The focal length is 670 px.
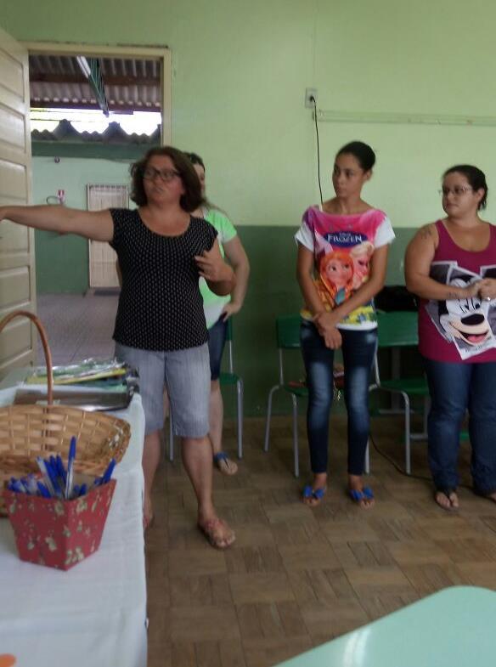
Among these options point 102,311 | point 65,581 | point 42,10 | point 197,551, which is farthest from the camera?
point 102,311

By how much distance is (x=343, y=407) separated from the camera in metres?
4.29

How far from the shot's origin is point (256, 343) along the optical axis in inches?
162

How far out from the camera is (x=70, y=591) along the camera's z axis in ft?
2.89

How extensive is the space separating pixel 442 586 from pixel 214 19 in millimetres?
3187

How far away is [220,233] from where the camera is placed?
298 centimetres

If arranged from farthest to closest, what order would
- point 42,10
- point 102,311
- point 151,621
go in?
1. point 102,311
2. point 42,10
3. point 151,621

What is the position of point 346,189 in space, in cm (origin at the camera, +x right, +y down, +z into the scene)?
(40, -59, 273)

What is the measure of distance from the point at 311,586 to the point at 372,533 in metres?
0.51

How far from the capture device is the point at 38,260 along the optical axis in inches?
468

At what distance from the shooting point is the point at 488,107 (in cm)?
412

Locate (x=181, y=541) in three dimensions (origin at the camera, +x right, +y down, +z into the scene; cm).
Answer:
(-25, 79, 253)

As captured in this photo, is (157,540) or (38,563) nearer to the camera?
(38,563)

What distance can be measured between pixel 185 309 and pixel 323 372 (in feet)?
2.90

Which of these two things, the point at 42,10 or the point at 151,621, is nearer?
the point at 151,621

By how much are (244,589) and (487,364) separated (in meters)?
1.40

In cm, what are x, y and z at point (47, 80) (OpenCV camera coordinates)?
(-209, -263, 694)

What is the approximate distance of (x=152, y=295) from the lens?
6.85ft

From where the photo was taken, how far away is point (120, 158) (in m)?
12.1

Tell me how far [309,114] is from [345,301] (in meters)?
1.69

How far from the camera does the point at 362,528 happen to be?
270 cm

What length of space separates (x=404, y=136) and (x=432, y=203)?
454 mm

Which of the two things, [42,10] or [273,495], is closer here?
[273,495]
